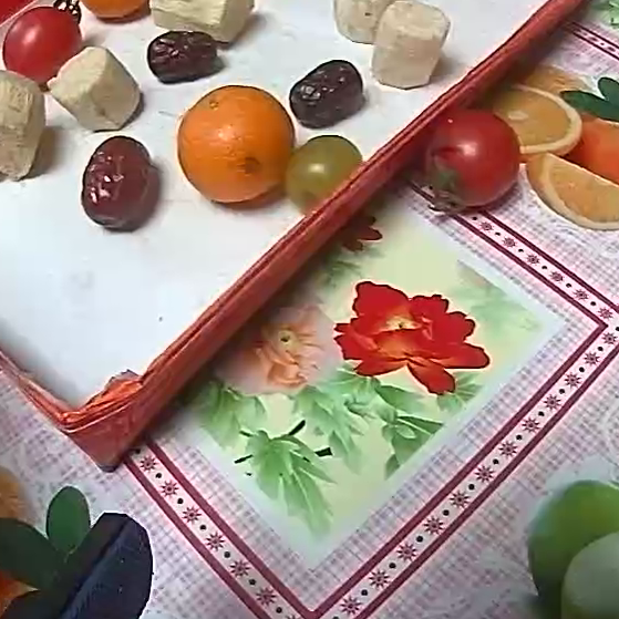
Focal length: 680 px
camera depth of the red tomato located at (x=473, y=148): 19.7cm
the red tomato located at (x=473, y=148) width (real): 3.0cm
